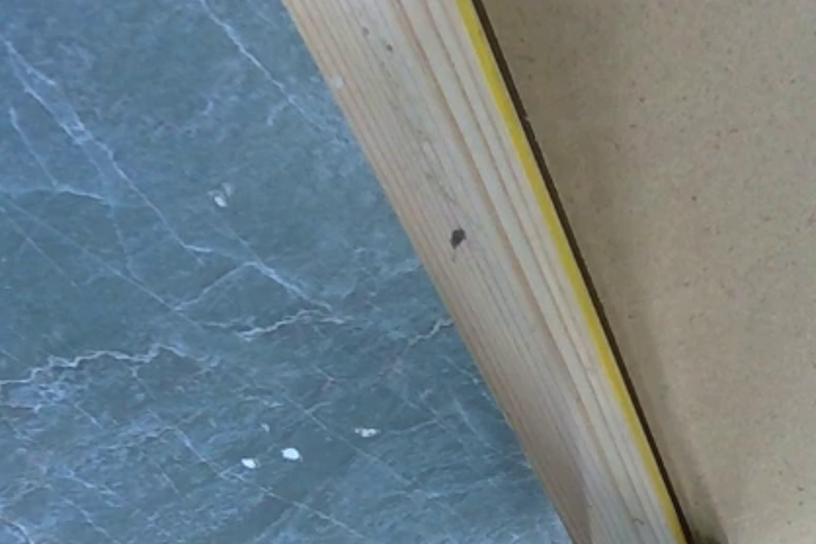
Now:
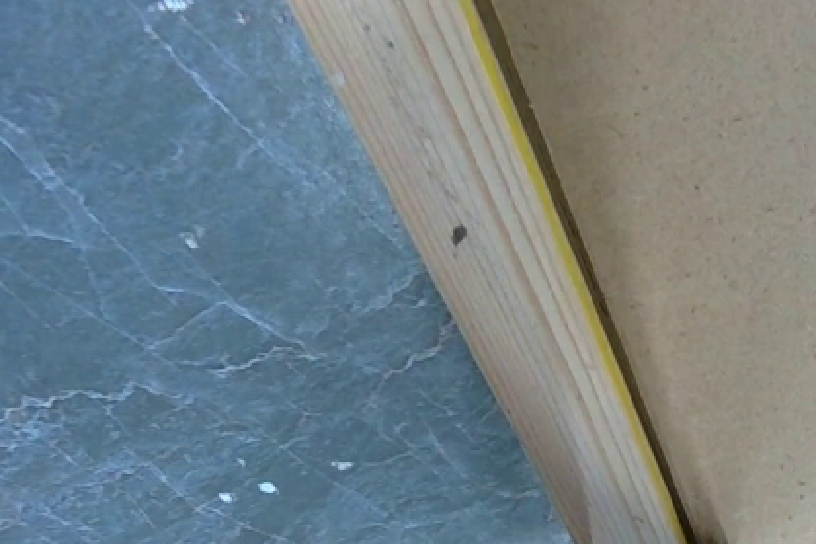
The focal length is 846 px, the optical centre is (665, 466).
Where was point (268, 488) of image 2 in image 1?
[291, 454]
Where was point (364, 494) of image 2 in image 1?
[387, 462]
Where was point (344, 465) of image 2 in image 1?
[368, 432]
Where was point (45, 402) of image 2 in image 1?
[71, 362]
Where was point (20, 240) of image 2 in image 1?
[49, 196]
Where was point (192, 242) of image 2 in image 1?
[220, 201]
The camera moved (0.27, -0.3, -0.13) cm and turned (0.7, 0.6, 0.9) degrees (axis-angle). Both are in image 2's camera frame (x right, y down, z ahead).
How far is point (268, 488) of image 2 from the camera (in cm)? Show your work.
In image 1: (291, 454)
Lens distortion: small
Without the rotation = (291, 454) rotated by (-0.7, -0.6, -0.9) degrees = (280, 470)
Disparity in y = 470 - 488 = -18 px
Pixels from centre = 470 - 466 = 4 px
Depth = (focal length · move down - pixels from centre · move ahead) / disparity = (846 · (-0.3) - 4 · (-0.13)) / (-18) = (-253.8 - (-0.52)) / (-18) = -253.28 / (-18) = 14.1 cm
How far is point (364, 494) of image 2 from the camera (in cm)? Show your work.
In image 1: (387, 462)
Lens distortion: small
Without the rotation = (387, 462) rotated by (-0.7, -0.6, -0.9) degrees = (377, 477)
Disparity in y = 477 - 494 = -17 px
Pixels from centre = 477 - 466 = 11 px
Depth = (focal length · move down - pixels from centre · move ahead) / disparity = (846 · (-0.3) - 11 · (-0.13)) / (-17) = (-253.8 - (-1.43)) / (-17) = -252.37 / (-17) = 14.8 cm
